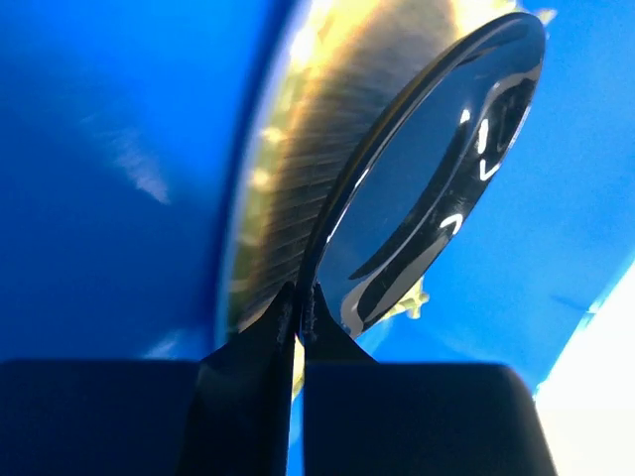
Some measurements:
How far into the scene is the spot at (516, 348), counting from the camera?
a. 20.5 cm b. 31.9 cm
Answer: b
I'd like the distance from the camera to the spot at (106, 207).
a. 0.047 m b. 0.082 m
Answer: b
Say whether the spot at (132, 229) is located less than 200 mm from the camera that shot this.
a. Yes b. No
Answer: a
